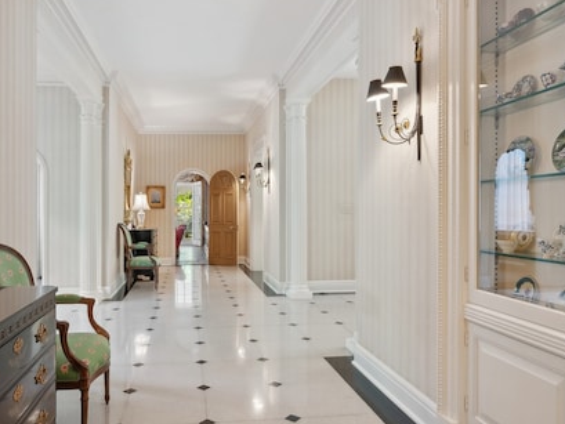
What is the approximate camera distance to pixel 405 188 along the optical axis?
341 centimetres

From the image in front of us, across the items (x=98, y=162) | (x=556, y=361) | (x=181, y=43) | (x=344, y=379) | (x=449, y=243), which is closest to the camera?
(x=556, y=361)

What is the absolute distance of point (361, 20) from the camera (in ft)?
14.2

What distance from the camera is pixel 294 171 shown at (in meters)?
7.77

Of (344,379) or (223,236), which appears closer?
(344,379)

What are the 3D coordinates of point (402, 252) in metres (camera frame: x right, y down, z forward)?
(0.84, 0.28, 3.44)

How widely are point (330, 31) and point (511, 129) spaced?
3.38 m

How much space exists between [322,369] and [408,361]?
45.2 inches

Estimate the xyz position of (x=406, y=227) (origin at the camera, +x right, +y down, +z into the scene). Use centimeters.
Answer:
(86, 10, 338)

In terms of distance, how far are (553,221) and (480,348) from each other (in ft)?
2.64

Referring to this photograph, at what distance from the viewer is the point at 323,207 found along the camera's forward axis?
26.9 ft

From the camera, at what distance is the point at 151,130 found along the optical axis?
39.6 feet

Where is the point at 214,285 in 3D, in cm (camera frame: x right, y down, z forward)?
(-128, 138, 922)

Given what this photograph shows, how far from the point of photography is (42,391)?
83.7 inches

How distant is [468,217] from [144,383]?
2.80m

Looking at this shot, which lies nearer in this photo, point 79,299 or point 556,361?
point 556,361

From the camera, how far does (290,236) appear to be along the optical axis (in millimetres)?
7793

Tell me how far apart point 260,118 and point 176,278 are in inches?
148

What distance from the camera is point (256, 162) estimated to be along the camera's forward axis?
10.6 m

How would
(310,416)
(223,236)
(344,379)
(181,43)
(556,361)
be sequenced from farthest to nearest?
(223,236) → (181,43) → (344,379) → (310,416) → (556,361)

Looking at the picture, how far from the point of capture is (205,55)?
6.76 metres

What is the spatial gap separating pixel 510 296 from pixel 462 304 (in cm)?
35
